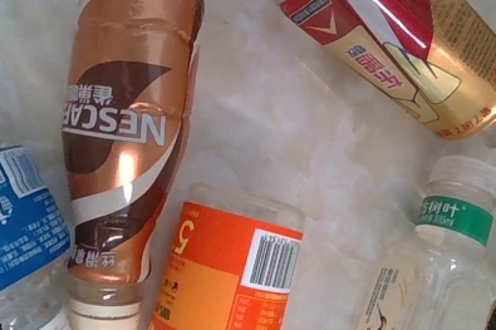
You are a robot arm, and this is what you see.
1. With x increasing rightward in the image, would sorting the list [the red-and-gold bottle located at (407,21), the orange-labelled bottle located at (220,310)] by descending x leave it unchanged?
[a] yes [b] no
[a]
2. If a tape measure were stretched from the copper-brown Nescafe bottle located at (126,147) to the orange-labelled bottle located at (220,310), which way would it unroll in the image, left or right?
[a] right [b] left
[a]
3. When laying out callouts, which side of the copper-brown Nescafe bottle located at (126,147), right or left, is farther from the gripper?
[a] left [b] right
[a]
